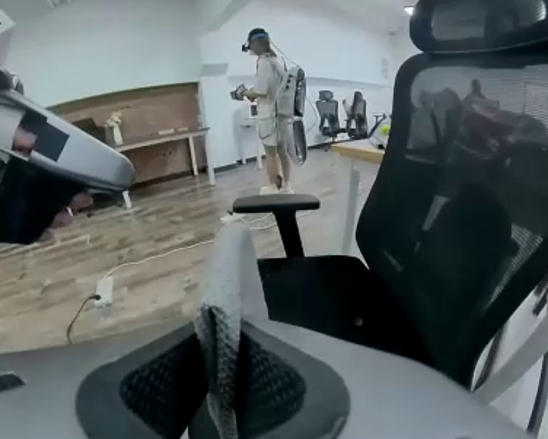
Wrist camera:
If I drew a straight line from the spot at pixel [91, 220] to the folded grey cloth at [225, 321], how long would it be, in feet? No need to be exact.
9
Find the distance between the spot at pixel [232, 113] and the spot at pixel [398, 85]. Give it in feet. No need to be exact.
10
The spot at pixel [222, 59] or the folded grey cloth at [225, 321], farther from camera?
spot at pixel [222, 59]
is the spot at pixel [182, 48] behind the spot at pixel [231, 286] depth-wise
yep
Taking the spot at pixel [398, 85] as the closer one, how much farther is the spot at pixel [88, 61], in feet? No need to be exact.
4
